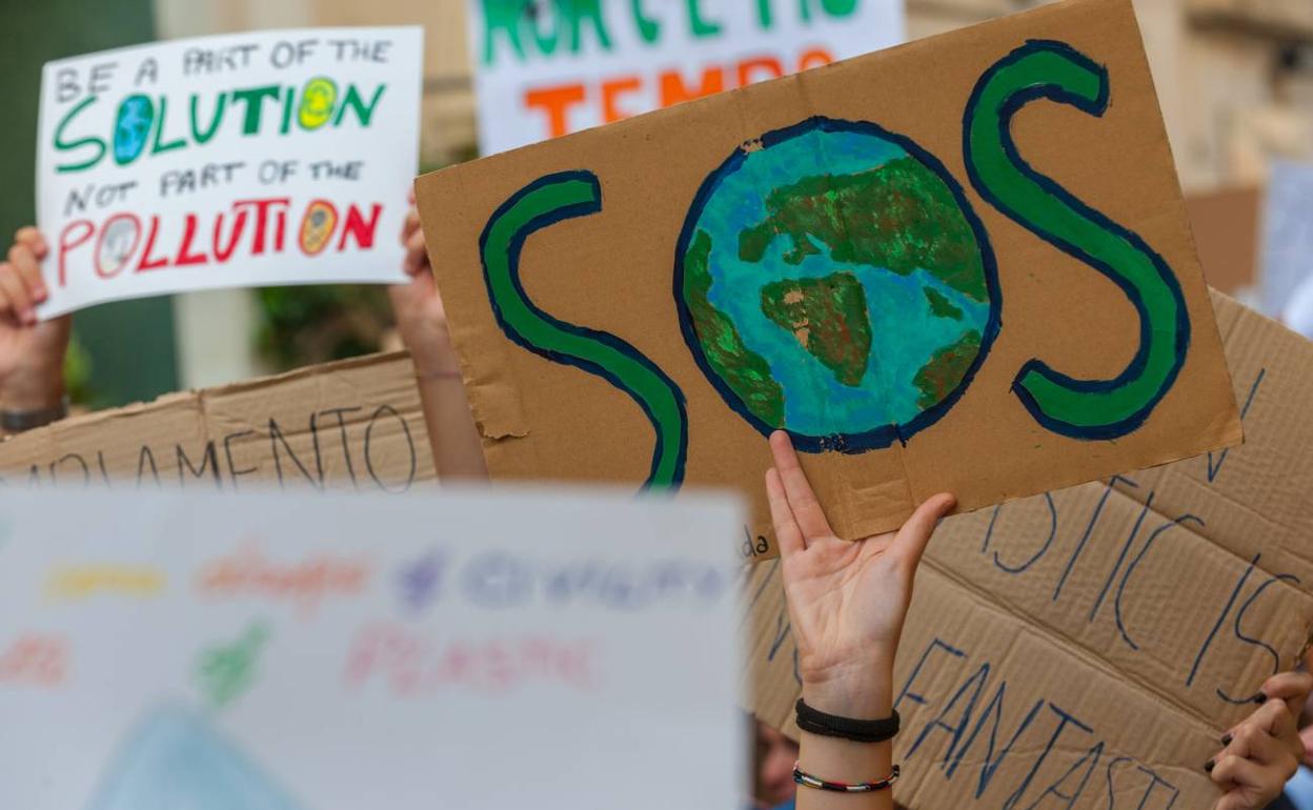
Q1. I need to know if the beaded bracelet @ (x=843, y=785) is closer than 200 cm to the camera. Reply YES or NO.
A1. YES

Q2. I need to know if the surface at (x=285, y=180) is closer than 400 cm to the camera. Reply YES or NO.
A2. YES

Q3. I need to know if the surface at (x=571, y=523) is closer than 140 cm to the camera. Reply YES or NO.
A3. YES

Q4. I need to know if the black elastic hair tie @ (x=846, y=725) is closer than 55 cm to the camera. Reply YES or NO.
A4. NO

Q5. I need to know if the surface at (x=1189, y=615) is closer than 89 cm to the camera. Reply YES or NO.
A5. NO

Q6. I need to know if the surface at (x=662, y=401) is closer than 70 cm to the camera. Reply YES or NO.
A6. NO

